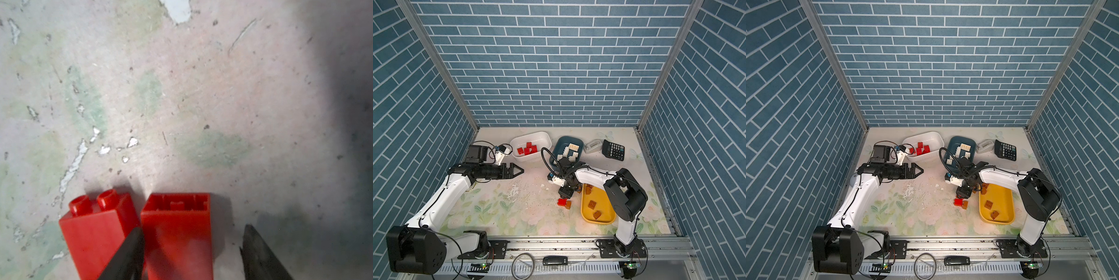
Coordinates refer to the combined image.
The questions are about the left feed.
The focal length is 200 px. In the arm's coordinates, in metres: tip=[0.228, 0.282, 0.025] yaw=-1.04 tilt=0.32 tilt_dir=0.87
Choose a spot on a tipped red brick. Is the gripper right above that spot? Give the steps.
Tipped red brick: at (178, 241)
Spot straight below the gripper: (188, 236)
Error right in the picture ≈ -0.004 m
Error up in the picture ≈ 0.000 m
Picture right, in the arm's axes = (cos(yaw), sin(yaw)) = (cos(-1.04), sin(-1.04)) = (0.506, -0.862)
Picture up, in the arm's axes = (-sin(yaw), cos(yaw)) = (0.862, 0.506)
Move = error right × picture right + error up × picture up = -0.004 × (0.506, -0.862) + 0.000 × (0.862, 0.506) = (-0.002, 0.003) m
Target = tip + move = (0.228, 0.282) + (-0.002, 0.003) = (0.226, 0.285) m
Distance to move = √((-0.002)² + 0.003²) = 0.004 m
Lined up (within 0.02 m)? 0.004 < 0.02, so yes
